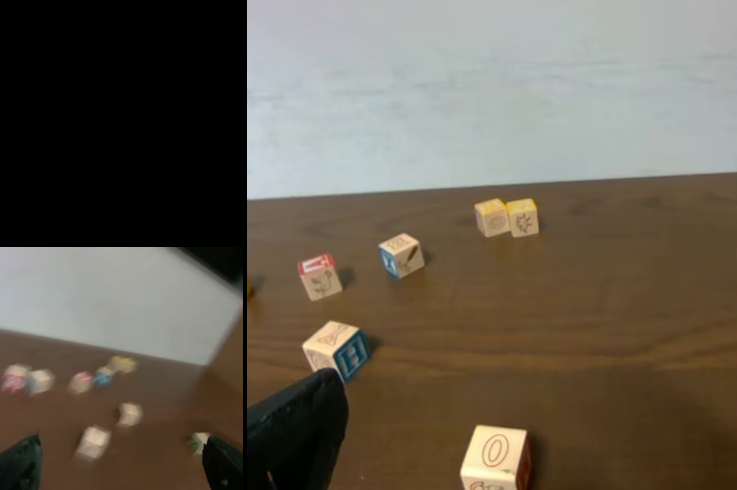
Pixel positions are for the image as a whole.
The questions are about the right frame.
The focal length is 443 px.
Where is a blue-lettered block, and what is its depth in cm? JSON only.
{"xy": [336, 348], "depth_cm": 31.3}
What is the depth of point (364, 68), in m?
0.535
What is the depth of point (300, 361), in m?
0.344
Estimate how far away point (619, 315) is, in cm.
36.5
